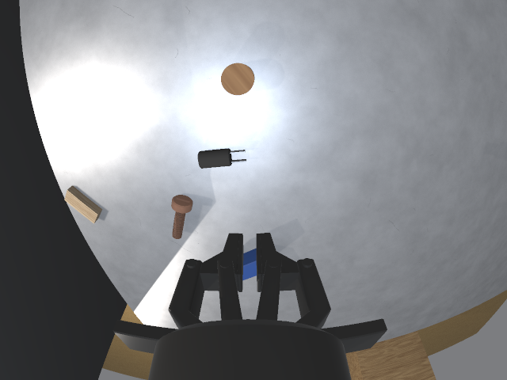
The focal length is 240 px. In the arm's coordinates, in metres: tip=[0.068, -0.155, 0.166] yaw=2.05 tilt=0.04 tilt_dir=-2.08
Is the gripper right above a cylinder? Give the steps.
Cylinder: pixel (238, 78)
Going straight down, the gripper lands at: (254, 137)
Offset right in the image ≈ -0.017 m
Offset up in the image ≈ 0.075 m
Image right, in the arm's axes = (cos(yaw), sin(yaw)) = (cos(2.05), sin(2.05)) = (-0.461, 0.887)
Image up, in the arm's axes = (-sin(yaw), cos(yaw)) = (-0.887, -0.461)
Move = offset right * image right + offset up * image up = -0.017 * (-0.461, 0.887) + 0.075 * (-0.887, -0.461) = (-0.059, -0.050) m
New position = tip + move = (0.068, -0.155) + (-0.059, -0.050) = (0.009, -0.205) m
Distance to move = sqrt((-0.059)^2 + (-0.050)^2) = 0.077 m
Lined up (within 0.02 m)? 0.077 >= 0.02, so no
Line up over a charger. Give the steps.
Charger: pixel (218, 157)
Going straight down, the gripper lands at: (254, 137)
Offset right in the image ≈ -0.045 m
Offset up in the image ≈ -0.021 m
Image right, in the arm's axes = (cos(yaw), sin(yaw)) = (cos(2.05), sin(2.05)) = (-0.461, 0.887)
Image up, in the arm's axes = (-sin(yaw), cos(yaw)) = (-0.887, -0.461)
Move = offset right * image right + offset up * image up = -0.045 * (-0.461, 0.887) + (-0.021) * (-0.887, -0.461) = (0.039, -0.030) m
New position = tip + move = (0.068, -0.155) + (0.039, -0.030) = (0.107, -0.185) m
Distance to move = sqrt(0.039^2 + (-0.030)^2) = 0.049 m
Already lined up (within 0.02 m)? 0.049 >= 0.02, so no
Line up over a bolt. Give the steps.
Bolt: pixel (181, 208)
Going straight down, the gripper lands at: (254, 137)
Offset right in the image ≈ -0.100 m
Offset up in the image ≈ -0.089 m
Image right, in the arm's axes = (cos(yaw), sin(yaw)) = (cos(2.05), sin(2.05)) = (-0.461, 0.887)
Image up, in the arm's axes = (-sin(yaw), cos(yaw)) = (-0.887, -0.461)
Move = offset right * image right + offset up * image up = -0.100 * (-0.461, 0.887) + (-0.089) * (-0.887, -0.461) = (0.125, -0.048) m
New position = tip + move = (0.068, -0.155) + (0.125, -0.048) = (0.193, -0.203) m
Distance to move = sqrt(0.125^2 + (-0.048)^2) = 0.134 m
Already lined up (within 0.02 m)? 0.134 >= 0.02, so no
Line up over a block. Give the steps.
Block: pixel (82, 204)
Going straight down, the gripper lands at: (254, 137)
Offset right in the image ≈ -0.291 m
Offset up in the image ≈ -0.096 m
Image right, in the arm's axes = (cos(yaw), sin(yaw)) = (cos(2.05), sin(2.05)) = (-0.461, 0.887)
Image up, in the arm's axes = (-sin(yaw), cos(yaw)) = (-0.887, -0.461)
Move = offset right * image right + offset up * image up = -0.291 * (-0.461, 0.887) + (-0.096) * (-0.887, -0.461) = (0.219, -0.214) m
New position = tip + move = (0.068, -0.155) + (0.219, -0.214) = (0.287, -0.369) m
Distance to move = sqrt(0.219^2 + (-0.214)^2) = 0.306 m
Already lined up (within 0.02 m)? 0.306 >= 0.02, so no
